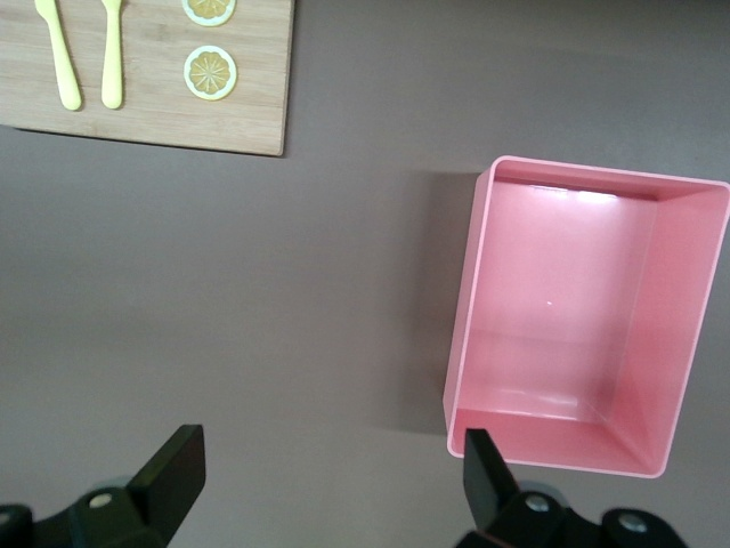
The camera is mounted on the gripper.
How far does the bin near [572, 444] lie from the point of view of this shot? Give it in centimetres. Reply in plain English. I'd say 52.1 cm.
what is distance of the spot at [578, 98] to the camera
Give it in centimetres. Reply in plain English. Its depth is about 51.0 cm.
I'd like the distance from the camera to the spot at [580, 254]. Give it in centimetres. Reply in plain English. Approximately 54.0 cm.
If you stretched a string from the bin near [572, 444] straight to the spot at [42, 504], how long would it be? Give it in centimetres. Reply in plain English. I'd say 71.4 cm.
I want the one farther from the camera, the spot at [80, 98] or the spot at [42, 504]. Reply in plain English. My answer is the spot at [42, 504].
